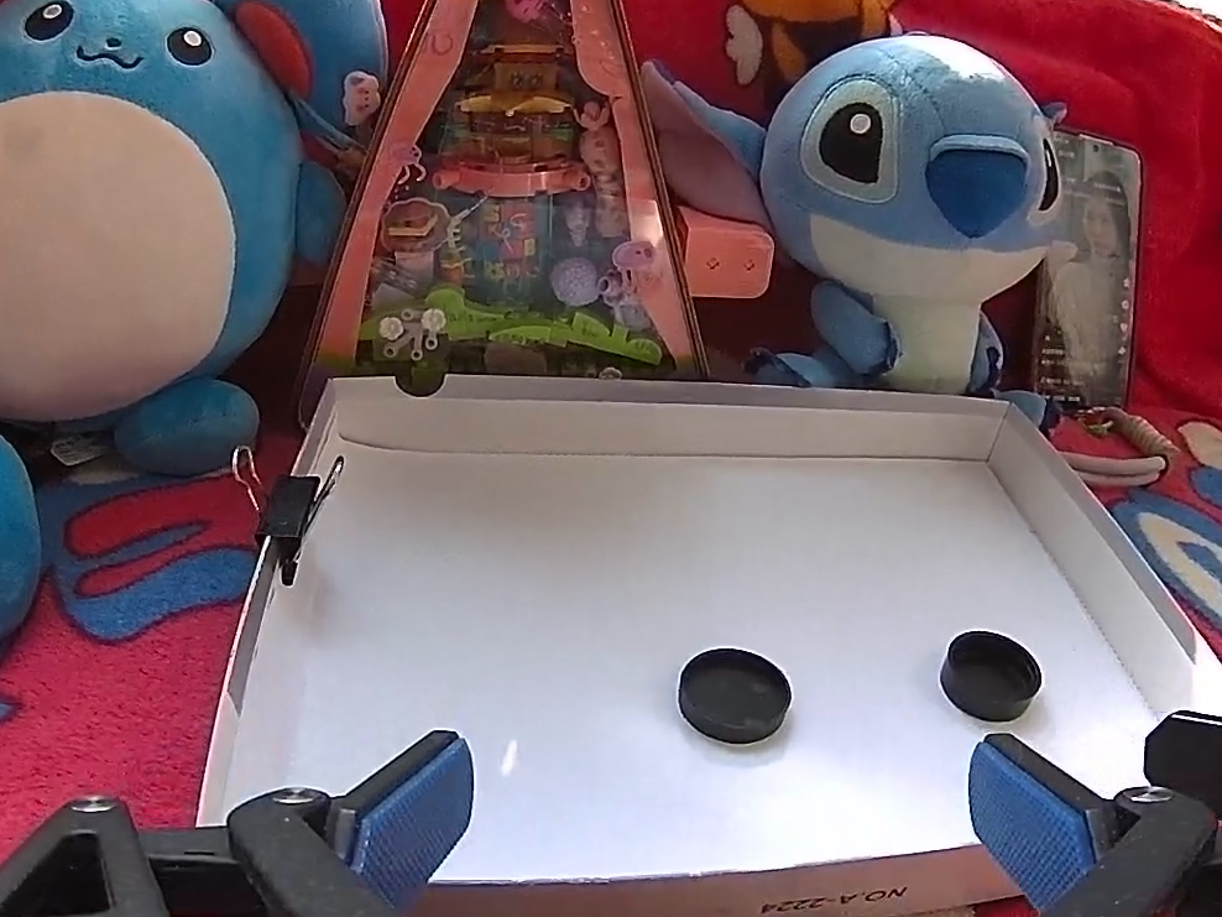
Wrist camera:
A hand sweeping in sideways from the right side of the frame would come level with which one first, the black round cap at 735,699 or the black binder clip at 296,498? the black round cap
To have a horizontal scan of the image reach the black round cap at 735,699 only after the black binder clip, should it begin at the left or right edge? left
